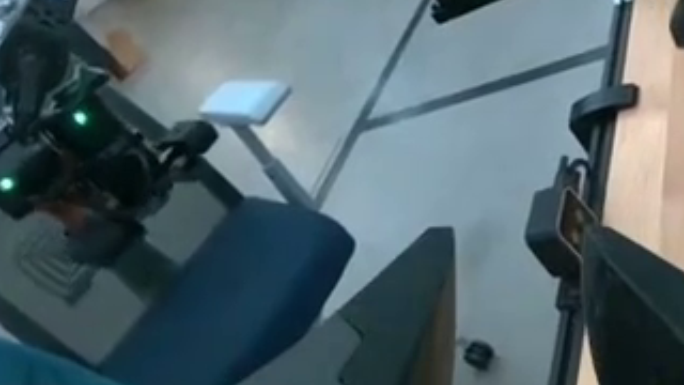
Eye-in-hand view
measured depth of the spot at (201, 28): 5.38 meters
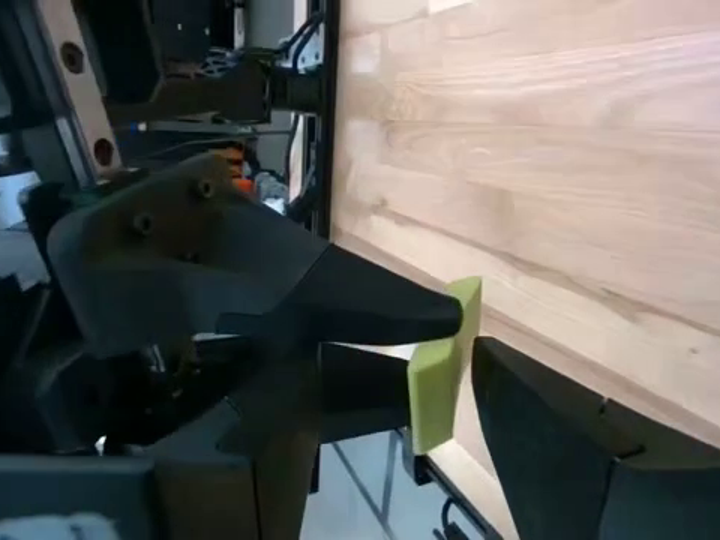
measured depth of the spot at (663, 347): 0.27 meters
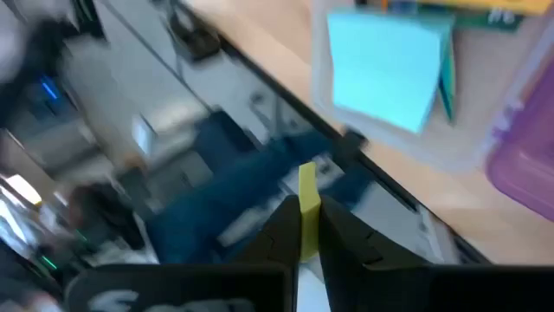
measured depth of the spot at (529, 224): 0.21 meters
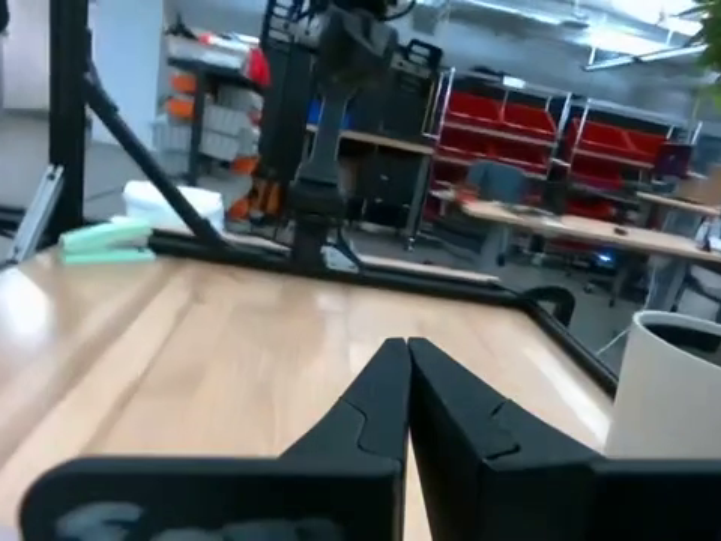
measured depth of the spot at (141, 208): 2.16 meters
